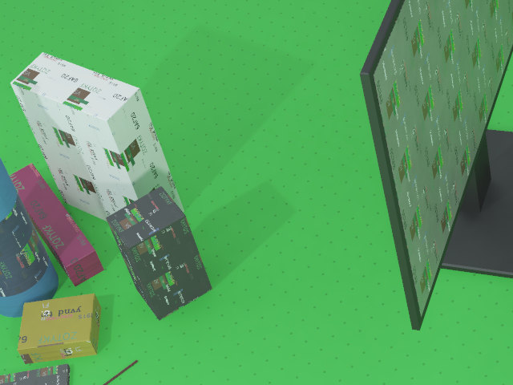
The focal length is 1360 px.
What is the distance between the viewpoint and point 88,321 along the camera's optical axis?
157.1 cm

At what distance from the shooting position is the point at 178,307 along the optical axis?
1.591m

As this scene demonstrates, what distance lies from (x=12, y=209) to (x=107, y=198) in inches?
6.21

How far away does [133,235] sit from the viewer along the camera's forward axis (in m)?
1.505

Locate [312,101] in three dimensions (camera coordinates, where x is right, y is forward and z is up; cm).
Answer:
(7.3, 179.0, 11.9)

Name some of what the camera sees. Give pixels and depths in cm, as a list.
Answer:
- box (92, 135): 157.1 cm

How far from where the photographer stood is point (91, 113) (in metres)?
1.537

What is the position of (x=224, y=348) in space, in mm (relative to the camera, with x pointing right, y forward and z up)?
(-37, 1540, -176)

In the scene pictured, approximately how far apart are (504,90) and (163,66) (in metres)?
0.480

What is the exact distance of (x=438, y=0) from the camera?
50.18 inches

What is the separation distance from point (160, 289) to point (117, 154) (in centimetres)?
16.3

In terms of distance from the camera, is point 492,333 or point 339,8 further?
point 339,8

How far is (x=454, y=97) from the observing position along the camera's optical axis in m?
1.374

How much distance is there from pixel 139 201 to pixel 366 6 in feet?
1.747

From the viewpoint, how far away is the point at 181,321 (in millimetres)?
1581

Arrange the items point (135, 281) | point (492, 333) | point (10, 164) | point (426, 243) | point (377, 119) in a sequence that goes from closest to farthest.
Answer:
point (377, 119)
point (426, 243)
point (492, 333)
point (135, 281)
point (10, 164)

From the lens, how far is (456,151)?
4.613 feet

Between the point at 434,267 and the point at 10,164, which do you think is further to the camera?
the point at 10,164
